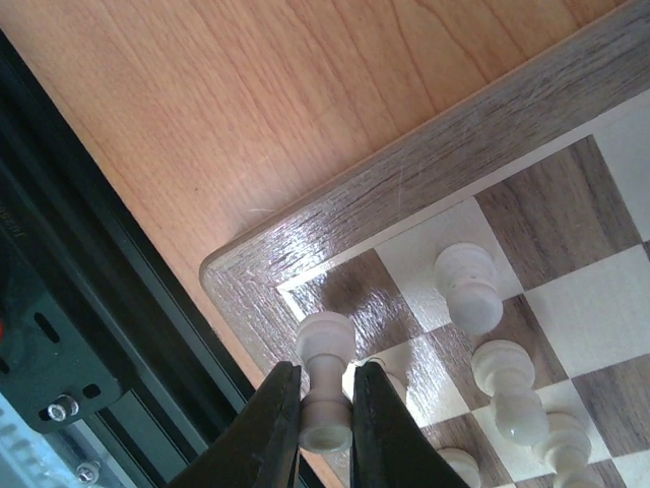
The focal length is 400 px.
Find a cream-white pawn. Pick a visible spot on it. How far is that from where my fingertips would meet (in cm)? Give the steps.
Where the fingertips would meet: at (329, 384), depth ≈ 9.5 cm
Cream-white pawn: at (326, 345), depth ≈ 10.1 cm
Forward = object depth − fingertip depth = 10.1 − 9.5 = 0.6 cm
Right of the fingertips ≈ -0.1 cm
Down from the fingertips ≈ -0.8 cm
Total distance = √(forward² + right² + down²) = √(0.6² + (-0.1)² + (-0.8)²) = 1.0 cm
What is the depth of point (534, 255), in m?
0.10
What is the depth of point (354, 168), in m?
0.11
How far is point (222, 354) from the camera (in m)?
0.20
